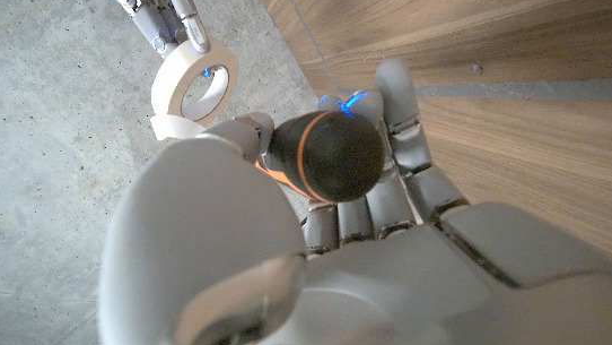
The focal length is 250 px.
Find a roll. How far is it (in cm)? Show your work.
Pixel: (180, 122)
Edge pixels: (156, 134), (223, 45)
Apparent size = sqrt((223 - 156)**2 + (134 - 45)**2) = 111 px
Real size ~ 13.2 cm
Distance = focal length * real size / apparent size = 250 * 13.2 / 111 = 29.7 cm
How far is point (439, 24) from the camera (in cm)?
29.8
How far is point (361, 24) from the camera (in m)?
0.423
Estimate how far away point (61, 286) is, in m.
0.848
